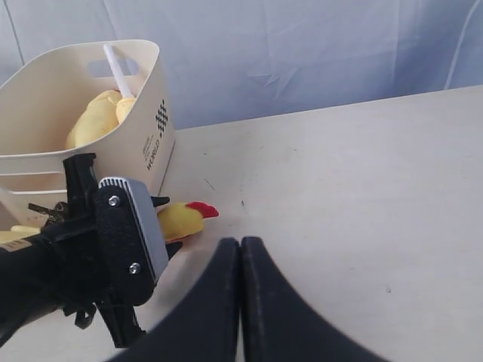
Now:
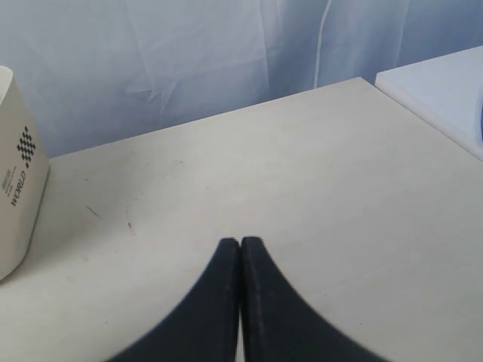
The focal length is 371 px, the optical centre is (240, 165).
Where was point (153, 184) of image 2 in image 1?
[266, 168]
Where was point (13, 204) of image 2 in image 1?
[148, 168]
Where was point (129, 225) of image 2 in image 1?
[242, 203]
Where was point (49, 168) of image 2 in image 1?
[175, 139]
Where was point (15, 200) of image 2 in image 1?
[150, 165]
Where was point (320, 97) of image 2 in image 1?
[454, 100]
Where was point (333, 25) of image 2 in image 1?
[479, 21]
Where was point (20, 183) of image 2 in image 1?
[155, 150]
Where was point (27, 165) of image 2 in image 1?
[161, 135]
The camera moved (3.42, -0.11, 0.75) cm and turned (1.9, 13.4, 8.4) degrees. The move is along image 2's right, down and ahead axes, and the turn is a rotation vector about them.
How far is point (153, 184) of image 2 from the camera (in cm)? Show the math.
In image 1: (266, 168)
Lens distortion: small
Corrected for the turn = (266, 168) rotated by (-1.9, -13.4, -8.4) degrees = (180, 183)
Shift in x = 180 - 153 = 27 px
Pixels from centre = 180 - 240 = -60 px
Depth = (focal length * move right - pixels from centre * move ahead) / shift = (371 * 3.42 - (-60) * 0.75) / 27 = (1268.82 - (-45)) / 27 = 1313.82 / 27 = 48.7 cm
